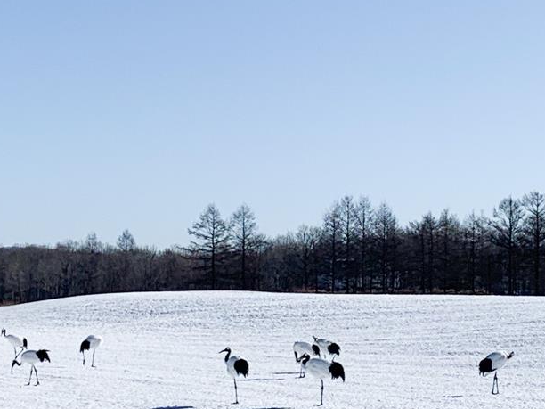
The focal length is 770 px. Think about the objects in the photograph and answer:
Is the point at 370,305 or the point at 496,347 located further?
the point at 370,305

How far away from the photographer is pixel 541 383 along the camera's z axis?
2271 centimetres

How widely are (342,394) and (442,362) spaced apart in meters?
9.94

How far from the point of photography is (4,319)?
2098 inches

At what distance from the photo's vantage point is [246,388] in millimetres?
21365

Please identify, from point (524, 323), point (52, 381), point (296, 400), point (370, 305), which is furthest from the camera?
point (370, 305)

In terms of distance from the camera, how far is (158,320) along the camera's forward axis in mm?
46634

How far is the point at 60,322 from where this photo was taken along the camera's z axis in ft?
163

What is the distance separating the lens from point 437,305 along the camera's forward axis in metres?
47.4

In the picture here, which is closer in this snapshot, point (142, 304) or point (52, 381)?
point (52, 381)

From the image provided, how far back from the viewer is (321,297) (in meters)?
51.4

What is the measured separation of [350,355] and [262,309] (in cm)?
1600

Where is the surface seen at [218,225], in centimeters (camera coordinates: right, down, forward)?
(-557, 228, 8053)

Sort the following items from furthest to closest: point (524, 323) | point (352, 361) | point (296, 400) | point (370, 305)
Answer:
point (370, 305) > point (524, 323) > point (352, 361) > point (296, 400)

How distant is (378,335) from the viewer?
37700mm

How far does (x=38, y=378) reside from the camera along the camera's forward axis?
24.4 m

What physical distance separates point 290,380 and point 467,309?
2440 centimetres

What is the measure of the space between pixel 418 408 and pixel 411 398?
193cm

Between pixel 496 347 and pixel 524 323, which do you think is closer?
pixel 496 347

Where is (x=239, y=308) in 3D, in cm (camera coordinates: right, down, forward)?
(-208, 654, 4796)

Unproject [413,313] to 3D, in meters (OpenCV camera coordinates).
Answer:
(8.31, 6.40, 44.45)

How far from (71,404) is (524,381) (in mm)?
13528

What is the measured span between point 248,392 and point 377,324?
71.2ft
